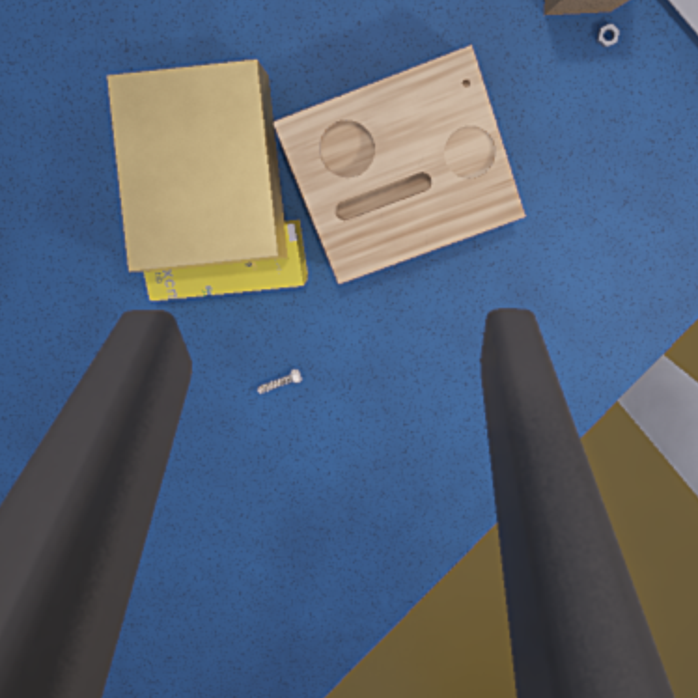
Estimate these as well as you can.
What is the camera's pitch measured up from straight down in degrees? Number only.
20

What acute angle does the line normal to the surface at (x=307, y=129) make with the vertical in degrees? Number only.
0

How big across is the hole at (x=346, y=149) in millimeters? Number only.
38

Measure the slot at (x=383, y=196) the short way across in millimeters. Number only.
13

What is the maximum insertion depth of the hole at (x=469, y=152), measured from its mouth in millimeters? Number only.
4

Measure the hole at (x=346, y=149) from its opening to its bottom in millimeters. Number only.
10

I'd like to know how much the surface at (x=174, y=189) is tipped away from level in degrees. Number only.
13

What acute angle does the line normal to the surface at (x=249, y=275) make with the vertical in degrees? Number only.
0

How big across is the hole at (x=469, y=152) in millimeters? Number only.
34

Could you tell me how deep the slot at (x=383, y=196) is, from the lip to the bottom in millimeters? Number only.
14

